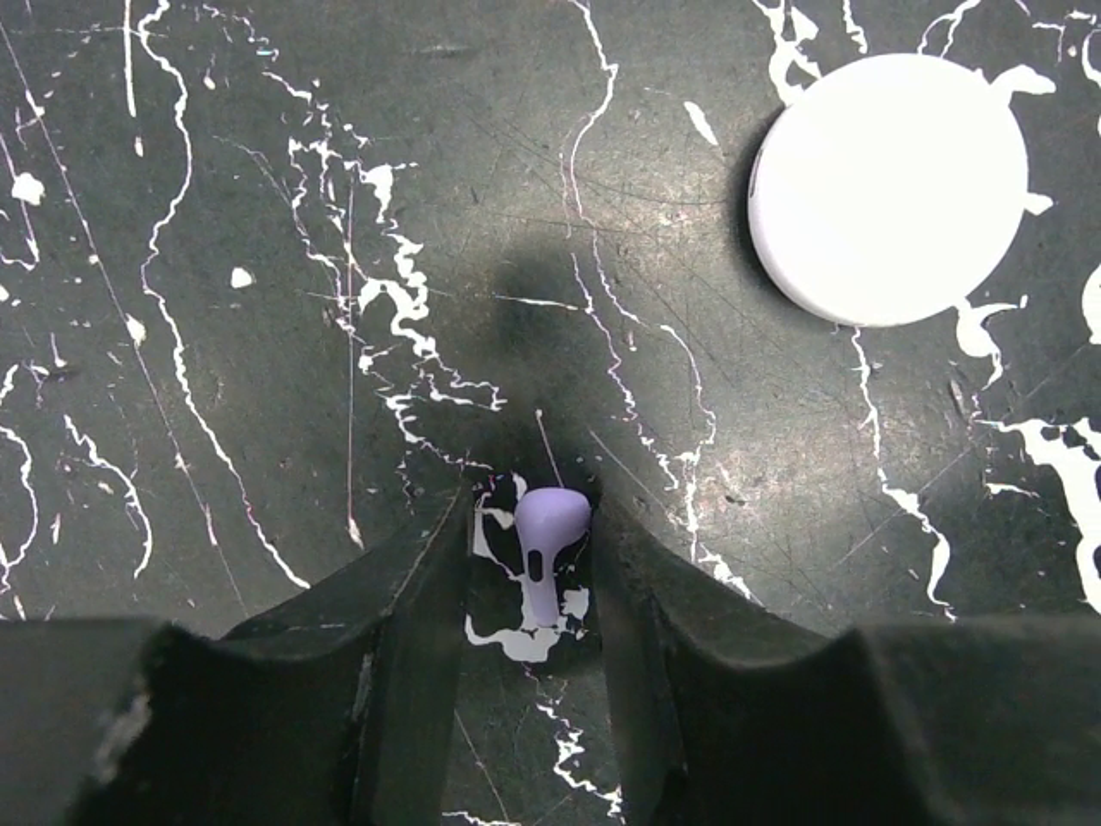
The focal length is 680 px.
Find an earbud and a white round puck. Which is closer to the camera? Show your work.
Earbud: at (553, 515), depth: about 14.4 cm
White round puck: at (888, 188), depth: about 12.3 cm
Compare the depths: 12.3 < 14.4
Answer: white round puck
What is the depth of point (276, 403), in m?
0.150
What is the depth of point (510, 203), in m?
0.141
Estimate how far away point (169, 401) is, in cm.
15.0
